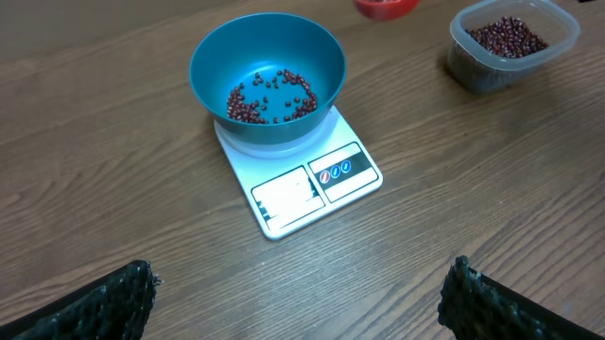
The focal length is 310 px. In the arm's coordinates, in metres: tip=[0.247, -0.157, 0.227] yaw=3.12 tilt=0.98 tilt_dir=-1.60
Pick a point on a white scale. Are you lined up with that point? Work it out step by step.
White scale: at (303, 176)
Spot straight below the gripper: (297, 326)
Offset right in the picture ≈ 0.005 m
Offset up in the picture ≈ 0.155 m
Picture right, in the arm's axes = (cos(yaw), sin(yaw)) = (cos(3.12), sin(3.12)) = (-1.000, 0.022)
Picture up, in the arm's axes = (-sin(yaw), cos(yaw)) = (-0.022, -1.000)
Move = offset right · picture right + offset up · picture up = 0.005 · (-1.000, 0.022) + 0.155 · (-0.022, -1.000) = (-0.008, -0.155) m
Goal = tip + move = (0.247, -0.157) + (-0.008, -0.155) = (0.239, -0.312) m
Distance to move = √((-0.008)² + (-0.155)²) = 0.155 m
Lined up (within 0.02 m)? 0.155 ≥ 0.02, so no
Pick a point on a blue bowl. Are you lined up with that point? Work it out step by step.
Blue bowl: at (266, 42)
Spot straight below the gripper: (297, 326)
Offset right in the picture ≈ -0.046 m
Offset up in the picture ≈ 0.317 m
Picture right, in the arm's axes = (cos(yaw), sin(yaw)) = (cos(3.12), sin(3.12)) = (-1.000, 0.022)
Picture up, in the arm's axes = (-sin(yaw), cos(yaw)) = (-0.022, -1.000)
Move = offset right · picture right + offset up · picture up = -0.046 · (-1.000, 0.022) + 0.317 · (-0.022, -1.000) = (0.039, -0.318) m
Goal = tip + move = (0.247, -0.157) + (0.039, -0.318) = (0.286, -0.475) m
Distance to move = √(0.039² + (-0.318)²) = 0.320 m
Lined up (within 0.02 m)? 0.320 ≥ 0.02, so no
